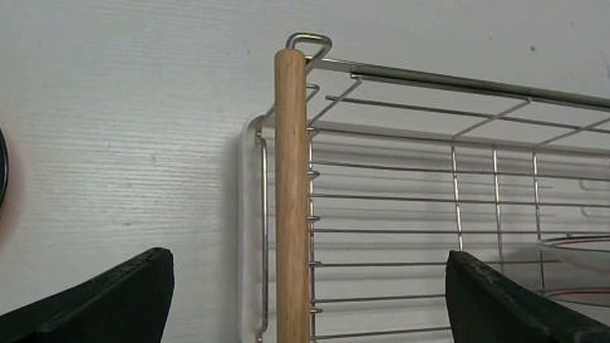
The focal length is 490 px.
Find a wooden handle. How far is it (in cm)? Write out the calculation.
Location: (290, 62)
Edge pixels: (276, 211), (308, 210)
Apparent size = √((308 - 276)² + (211 - 210)²) = 32 px
True size ≈ 1.4 cm
Depth = focal length · true size / apparent size = 490 · 1.4 / 32 = 21.4 cm
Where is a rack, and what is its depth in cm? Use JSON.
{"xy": [385, 168], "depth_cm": 40.2}
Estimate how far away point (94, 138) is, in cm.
35.8
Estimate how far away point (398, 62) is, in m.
0.461
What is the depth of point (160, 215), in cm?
36.7
